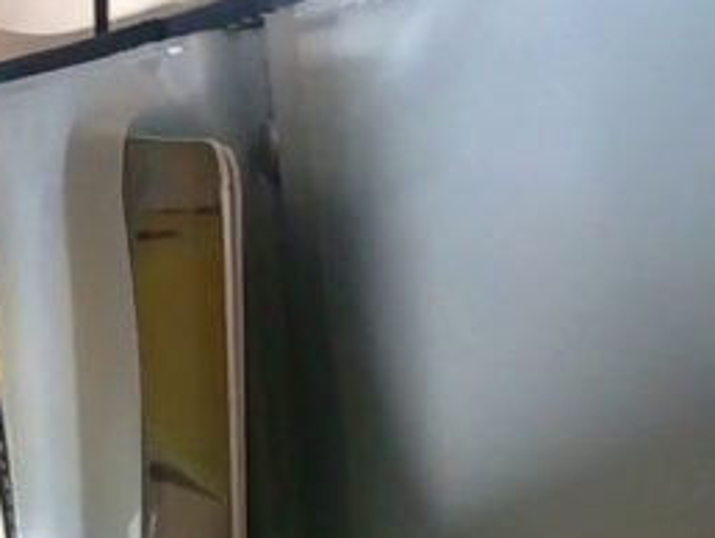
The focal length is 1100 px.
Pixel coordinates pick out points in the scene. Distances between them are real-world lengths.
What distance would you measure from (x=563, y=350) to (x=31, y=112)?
0.08 m

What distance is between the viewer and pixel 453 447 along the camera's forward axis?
0.10 meters

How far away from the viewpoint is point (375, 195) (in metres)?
0.10

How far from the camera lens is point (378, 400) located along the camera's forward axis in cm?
10.6

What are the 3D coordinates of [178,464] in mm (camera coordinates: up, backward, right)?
(-20, -108, -18)

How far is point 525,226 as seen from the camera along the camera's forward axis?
3.58 inches

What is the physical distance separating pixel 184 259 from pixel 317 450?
0.079 feet

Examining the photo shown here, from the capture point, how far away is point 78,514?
13.6 cm

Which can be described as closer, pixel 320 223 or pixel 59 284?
pixel 320 223

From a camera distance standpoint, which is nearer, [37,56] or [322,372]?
[322,372]

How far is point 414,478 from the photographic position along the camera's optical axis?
0.10 meters

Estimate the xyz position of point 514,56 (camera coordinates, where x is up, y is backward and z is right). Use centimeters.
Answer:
(1.7, -8.9, 1.2)

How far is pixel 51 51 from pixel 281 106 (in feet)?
0.16

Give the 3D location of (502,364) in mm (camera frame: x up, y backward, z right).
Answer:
(-8, -94, 12)

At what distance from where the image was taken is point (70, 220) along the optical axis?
127 mm

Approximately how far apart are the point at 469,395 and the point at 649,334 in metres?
0.02

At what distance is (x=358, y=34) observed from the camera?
102 millimetres

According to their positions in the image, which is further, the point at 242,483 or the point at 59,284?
the point at 59,284

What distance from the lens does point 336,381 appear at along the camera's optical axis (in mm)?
110

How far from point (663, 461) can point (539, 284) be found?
1.7 centimetres
